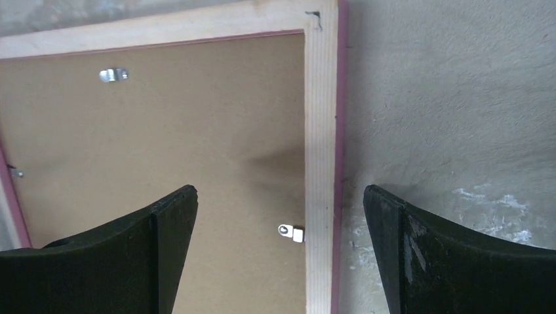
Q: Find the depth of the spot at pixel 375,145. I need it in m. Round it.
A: 0.15 m.
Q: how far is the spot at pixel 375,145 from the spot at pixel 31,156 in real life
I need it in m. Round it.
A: 0.32 m.
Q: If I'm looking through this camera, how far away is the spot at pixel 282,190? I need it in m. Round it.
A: 0.17 m.
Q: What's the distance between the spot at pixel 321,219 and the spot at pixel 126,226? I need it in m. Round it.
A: 0.11 m.
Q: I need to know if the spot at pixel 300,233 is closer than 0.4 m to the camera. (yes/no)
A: Yes.
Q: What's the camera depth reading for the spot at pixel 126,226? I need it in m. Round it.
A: 0.09 m.
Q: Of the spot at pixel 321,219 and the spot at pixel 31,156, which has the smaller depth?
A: The spot at pixel 321,219.
